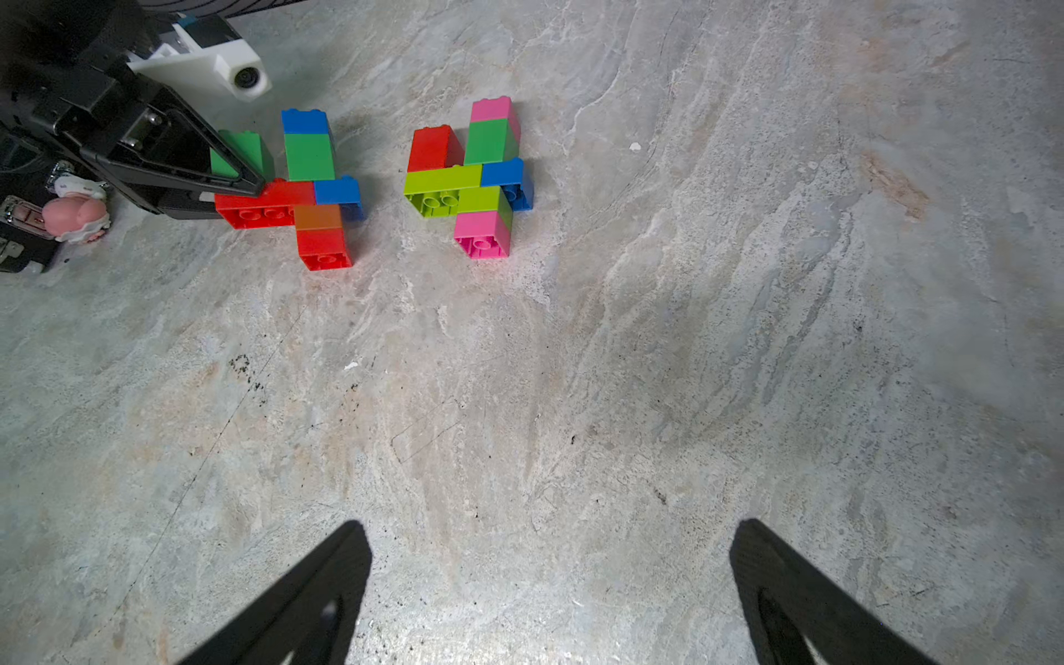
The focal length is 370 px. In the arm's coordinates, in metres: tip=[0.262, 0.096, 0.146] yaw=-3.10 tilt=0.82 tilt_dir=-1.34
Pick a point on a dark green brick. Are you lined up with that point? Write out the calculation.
Dark green brick: at (244, 149)
Going straight down, the gripper lands at: (590, 501)
Gap right in the image ≈ -0.254 m
Gap up in the image ≈ 0.234 m
Image right, in the arm's axes = (cos(yaw), sin(yaw)) = (cos(-3.10), sin(-3.10)) = (-0.999, -0.042)
Image up, in the arm's axes = (-sin(yaw), cos(yaw)) = (0.042, -0.999)
Move = gap right × image right + gap up × image up = -0.254 × (-0.999, -0.042) + 0.234 × (0.042, -0.999) = (0.264, -0.223) m
Goal = tip + move = (0.262, 0.096) + (0.264, -0.223) = (0.526, -0.127) m
Length of the move = √(0.264² + (-0.223)²) = 0.346 m
Lined up (within 0.02 m)? 0.346 ≥ 0.02, so no
